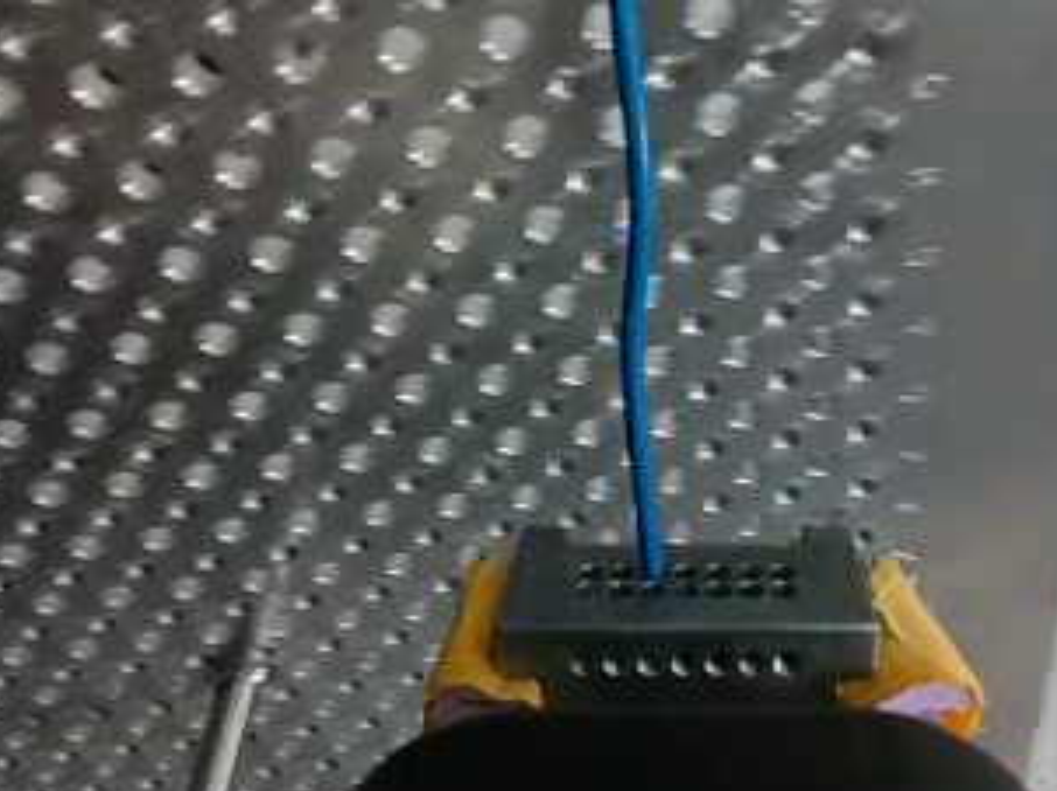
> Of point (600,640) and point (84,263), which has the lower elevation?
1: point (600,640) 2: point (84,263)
2
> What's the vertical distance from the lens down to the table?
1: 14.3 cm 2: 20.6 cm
2
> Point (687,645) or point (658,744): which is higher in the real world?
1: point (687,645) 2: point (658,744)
2
